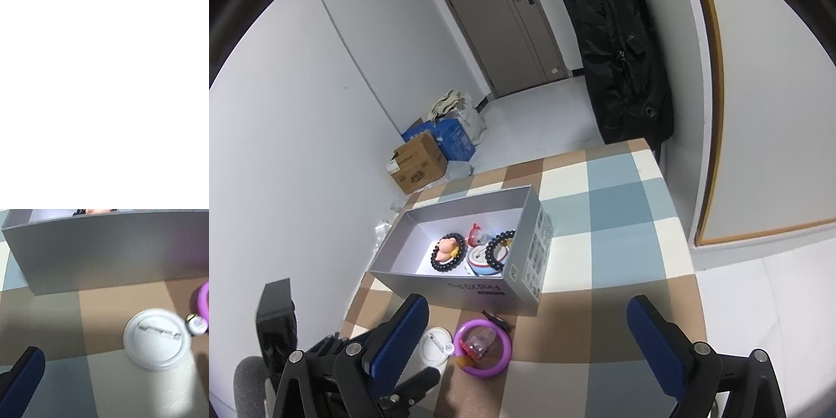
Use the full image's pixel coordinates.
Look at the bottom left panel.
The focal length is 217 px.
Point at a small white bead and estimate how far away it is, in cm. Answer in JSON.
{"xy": [197, 325], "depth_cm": 12.9}
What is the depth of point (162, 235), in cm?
12.3
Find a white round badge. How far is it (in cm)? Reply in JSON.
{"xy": [157, 339], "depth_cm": 13.2}
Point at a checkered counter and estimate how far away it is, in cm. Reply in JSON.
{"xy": [46, 326], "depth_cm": 13.6}
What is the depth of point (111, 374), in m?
0.121
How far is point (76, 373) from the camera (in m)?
0.120
